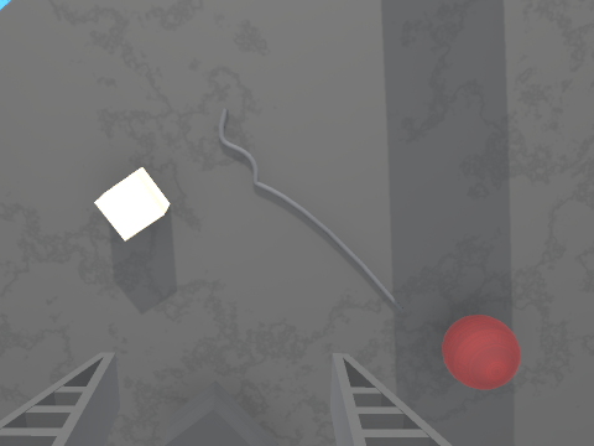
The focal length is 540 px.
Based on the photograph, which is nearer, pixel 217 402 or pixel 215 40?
pixel 215 40

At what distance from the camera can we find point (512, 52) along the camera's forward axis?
1.295 ft

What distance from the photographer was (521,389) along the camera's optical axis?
1.558 feet

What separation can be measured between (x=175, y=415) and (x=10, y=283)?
0.169 metres

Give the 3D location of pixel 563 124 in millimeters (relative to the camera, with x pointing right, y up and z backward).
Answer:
(198, 73, -413)

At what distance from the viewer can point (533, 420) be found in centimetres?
48.5

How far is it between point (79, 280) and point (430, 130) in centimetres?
28.9

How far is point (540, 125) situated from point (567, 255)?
0.110 metres

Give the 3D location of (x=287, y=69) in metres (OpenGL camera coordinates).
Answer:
(-0.007, 0.108, -0.382)

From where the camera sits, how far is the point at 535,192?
1.398 ft

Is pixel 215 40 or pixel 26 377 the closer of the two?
pixel 215 40

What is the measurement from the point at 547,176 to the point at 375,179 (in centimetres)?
13.3

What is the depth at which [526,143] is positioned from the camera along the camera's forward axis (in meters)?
0.414

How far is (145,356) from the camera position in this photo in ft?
1.417

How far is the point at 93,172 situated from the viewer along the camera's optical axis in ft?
1.271

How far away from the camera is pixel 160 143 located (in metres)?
0.387
